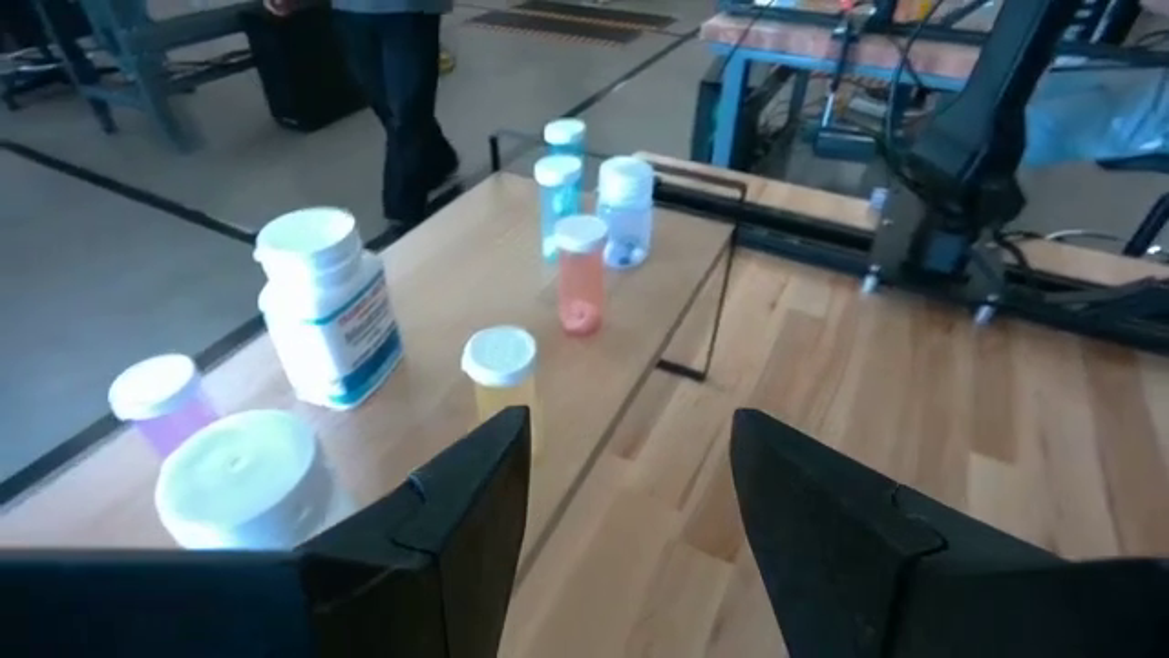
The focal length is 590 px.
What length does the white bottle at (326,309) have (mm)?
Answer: 90
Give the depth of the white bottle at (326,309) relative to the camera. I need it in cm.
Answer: 24.4
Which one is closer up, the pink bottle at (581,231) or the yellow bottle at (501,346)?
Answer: yellow bottle
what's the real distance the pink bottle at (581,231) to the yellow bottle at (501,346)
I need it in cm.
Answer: 9.1
